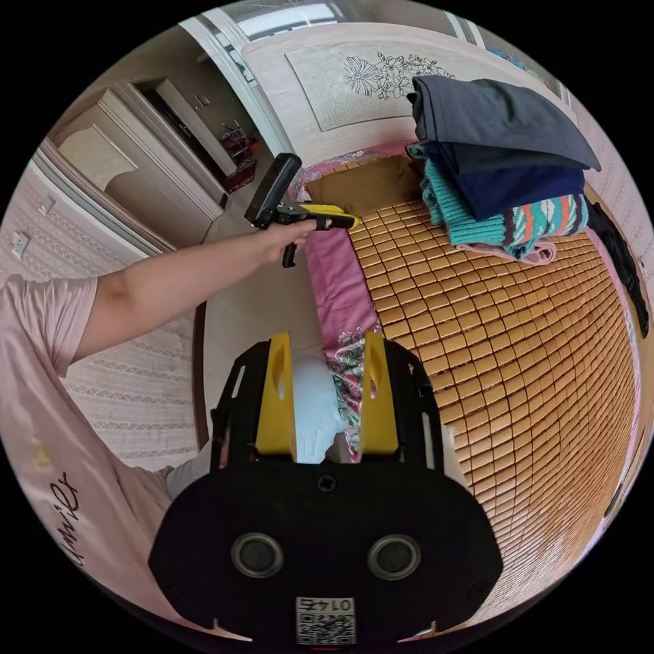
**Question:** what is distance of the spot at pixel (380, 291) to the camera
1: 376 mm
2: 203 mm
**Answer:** 1

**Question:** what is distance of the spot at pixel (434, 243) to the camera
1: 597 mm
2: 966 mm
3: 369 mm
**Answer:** 3

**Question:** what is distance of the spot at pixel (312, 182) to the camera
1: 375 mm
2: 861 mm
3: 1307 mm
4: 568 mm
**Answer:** 4

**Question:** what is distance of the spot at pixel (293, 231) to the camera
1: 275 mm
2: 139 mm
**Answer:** 1

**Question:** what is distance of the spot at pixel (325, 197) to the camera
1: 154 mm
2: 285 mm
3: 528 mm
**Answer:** 3

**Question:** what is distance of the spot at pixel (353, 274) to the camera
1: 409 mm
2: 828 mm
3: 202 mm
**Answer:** 1

